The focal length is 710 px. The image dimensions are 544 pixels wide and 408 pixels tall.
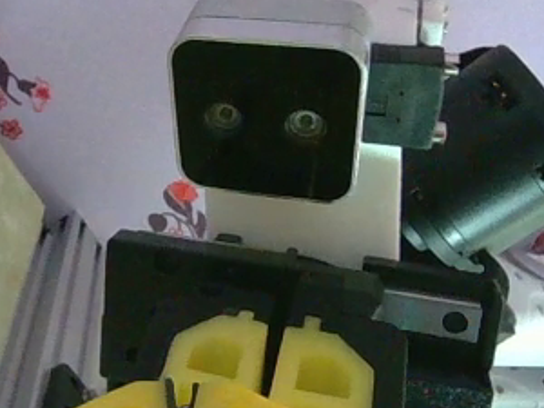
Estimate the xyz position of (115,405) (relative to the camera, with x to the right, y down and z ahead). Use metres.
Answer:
(-0.018, 0.023, 0.082)

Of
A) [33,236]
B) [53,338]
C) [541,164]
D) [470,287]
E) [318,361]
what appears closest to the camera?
[318,361]

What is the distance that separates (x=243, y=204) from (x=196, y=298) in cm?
3.3

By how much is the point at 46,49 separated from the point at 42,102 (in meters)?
0.051

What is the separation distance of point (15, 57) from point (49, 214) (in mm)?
163

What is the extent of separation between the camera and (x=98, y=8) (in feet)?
2.015

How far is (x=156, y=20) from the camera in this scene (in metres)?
0.629

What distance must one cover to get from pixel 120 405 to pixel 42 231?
610mm

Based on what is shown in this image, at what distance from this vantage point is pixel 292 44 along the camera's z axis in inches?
5.69

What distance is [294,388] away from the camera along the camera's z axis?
0.146m

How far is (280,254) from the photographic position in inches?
7.30

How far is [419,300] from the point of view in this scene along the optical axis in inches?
7.31

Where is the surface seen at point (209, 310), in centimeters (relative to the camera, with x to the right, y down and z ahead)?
(-1.5, 2.4, 16.5)

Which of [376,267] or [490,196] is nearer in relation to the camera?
[376,267]

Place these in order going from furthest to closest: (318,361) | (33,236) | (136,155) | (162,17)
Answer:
1. (136,155)
2. (162,17)
3. (33,236)
4. (318,361)

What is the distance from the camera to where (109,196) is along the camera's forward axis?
698mm

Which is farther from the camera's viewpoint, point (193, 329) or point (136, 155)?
point (136, 155)

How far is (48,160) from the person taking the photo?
2.197ft

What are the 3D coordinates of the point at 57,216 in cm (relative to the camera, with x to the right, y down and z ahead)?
(-21.4, 1.3, 69.3)

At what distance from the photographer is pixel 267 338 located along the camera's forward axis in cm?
16.5

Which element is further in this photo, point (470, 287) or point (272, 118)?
point (470, 287)

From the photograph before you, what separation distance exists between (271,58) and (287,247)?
0.210 feet

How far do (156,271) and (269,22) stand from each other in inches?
2.78
